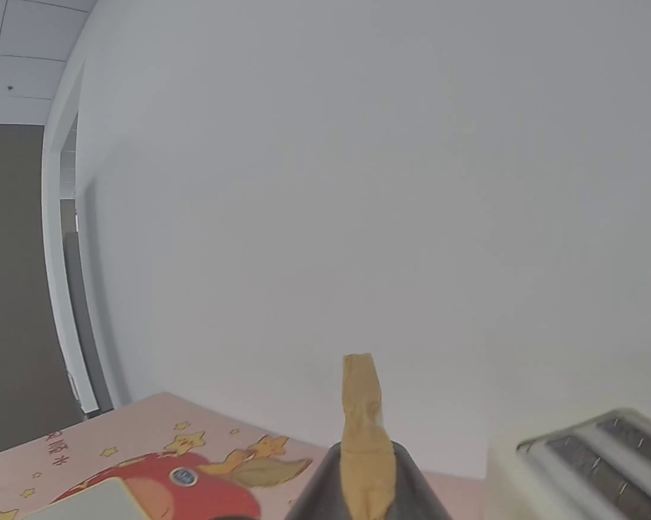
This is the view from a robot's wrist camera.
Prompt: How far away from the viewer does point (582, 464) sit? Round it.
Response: 4 inches

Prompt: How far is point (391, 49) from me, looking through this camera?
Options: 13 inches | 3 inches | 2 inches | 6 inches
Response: 13 inches

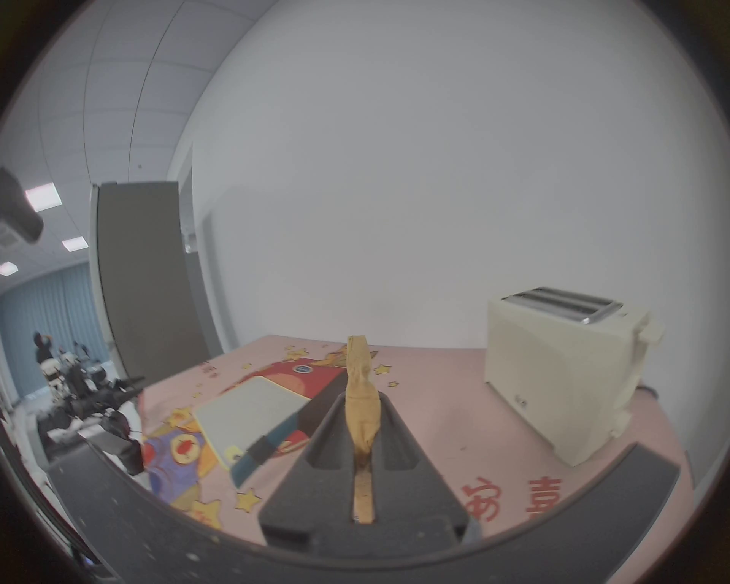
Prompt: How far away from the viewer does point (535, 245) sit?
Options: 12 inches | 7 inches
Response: 12 inches

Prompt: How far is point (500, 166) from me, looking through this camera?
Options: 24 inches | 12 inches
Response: 12 inches

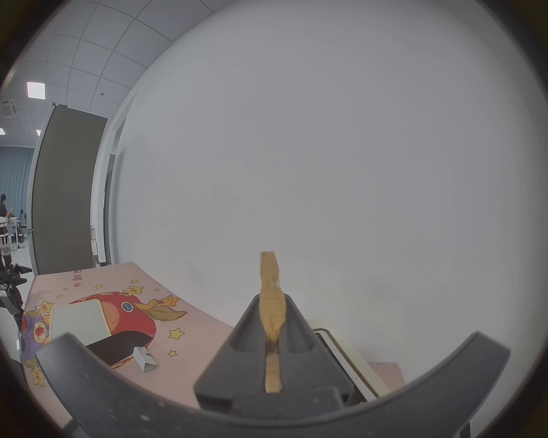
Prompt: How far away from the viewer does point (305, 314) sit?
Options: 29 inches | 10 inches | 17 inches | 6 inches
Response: 10 inches

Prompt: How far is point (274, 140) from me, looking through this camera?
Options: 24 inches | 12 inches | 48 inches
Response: 12 inches

